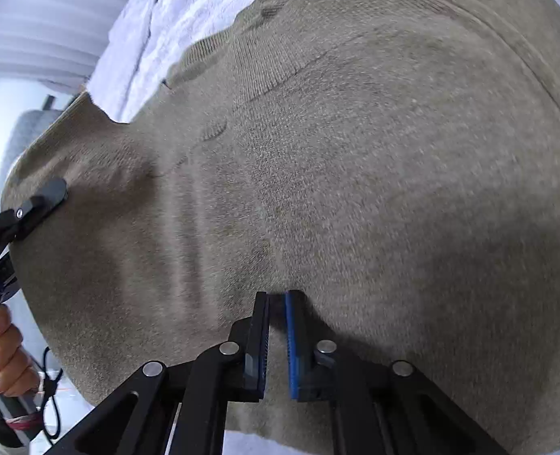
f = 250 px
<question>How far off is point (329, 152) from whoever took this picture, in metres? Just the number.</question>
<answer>0.096</answer>
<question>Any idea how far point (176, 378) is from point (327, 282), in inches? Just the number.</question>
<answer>2.5</answer>
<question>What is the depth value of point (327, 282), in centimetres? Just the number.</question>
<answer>9.3</answer>
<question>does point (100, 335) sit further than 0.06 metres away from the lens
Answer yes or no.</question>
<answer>Yes</answer>
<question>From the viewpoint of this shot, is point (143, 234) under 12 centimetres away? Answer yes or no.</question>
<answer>No</answer>
